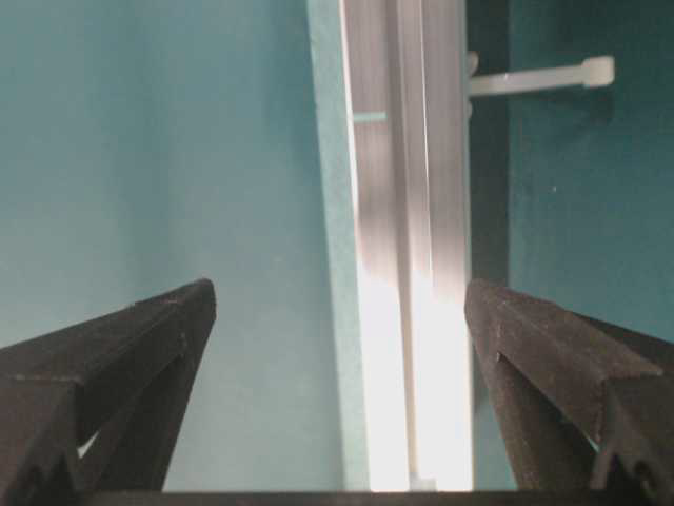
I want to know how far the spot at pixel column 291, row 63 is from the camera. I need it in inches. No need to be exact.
About 8 inches
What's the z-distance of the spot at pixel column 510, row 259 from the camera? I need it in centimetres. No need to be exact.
About 22 centimetres
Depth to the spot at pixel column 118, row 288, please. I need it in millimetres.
About 229 millimetres
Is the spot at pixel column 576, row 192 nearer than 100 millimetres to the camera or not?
No
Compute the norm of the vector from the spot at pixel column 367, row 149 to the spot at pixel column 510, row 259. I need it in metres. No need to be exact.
About 0.07 metres
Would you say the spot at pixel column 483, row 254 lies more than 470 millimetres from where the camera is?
No
